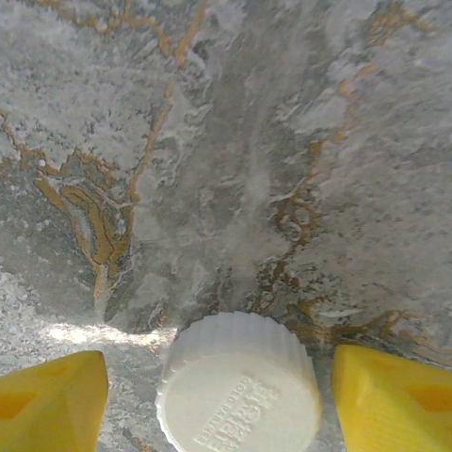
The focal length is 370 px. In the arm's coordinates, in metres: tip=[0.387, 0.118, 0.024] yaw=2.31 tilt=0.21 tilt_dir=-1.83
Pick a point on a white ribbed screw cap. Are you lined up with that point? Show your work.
White ribbed screw cap: at (237, 386)
Spot straight below the gripper: (219, 365)
Error right in the image ≈ 0.005 m
Error up in the image ≈ 0.001 m
Image right, in the arm's axes = (cos(yaw), sin(yaw)) = (cos(2.31), sin(2.31)) = (-0.674, 0.739)
Image up, in the arm's axes = (-sin(yaw), cos(yaw)) = (-0.739, -0.674)
Move = error right * image right + error up * image up = 0.005 * (-0.674, 0.739) + 0.001 * (-0.739, -0.674) = (-0.004, 0.003) m
Goal = tip + move = (0.387, 0.118) + (-0.004, 0.003) = (0.383, 0.121) m
Distance to move = sqrt((-0.004)^2 + 0.003^2) = 0.005 m
Lined up (within 0.02 m)? 0.005 < 0.02, so yes
